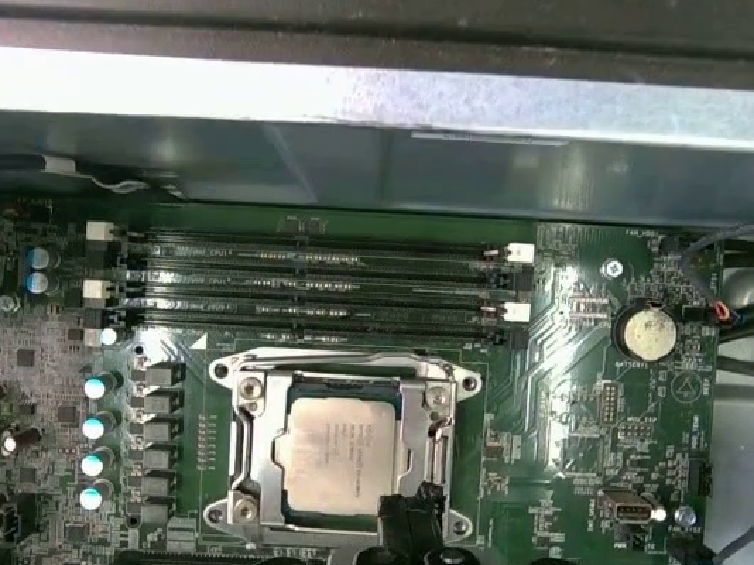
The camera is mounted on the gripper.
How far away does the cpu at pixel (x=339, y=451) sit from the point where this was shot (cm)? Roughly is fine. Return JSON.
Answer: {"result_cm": 21}
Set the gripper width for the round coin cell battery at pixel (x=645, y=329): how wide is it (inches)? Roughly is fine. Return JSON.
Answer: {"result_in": 1}
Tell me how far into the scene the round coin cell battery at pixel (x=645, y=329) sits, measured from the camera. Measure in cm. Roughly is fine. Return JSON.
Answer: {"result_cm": 21}
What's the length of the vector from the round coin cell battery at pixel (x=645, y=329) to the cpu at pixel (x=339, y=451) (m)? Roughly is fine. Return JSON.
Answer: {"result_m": 0.12}
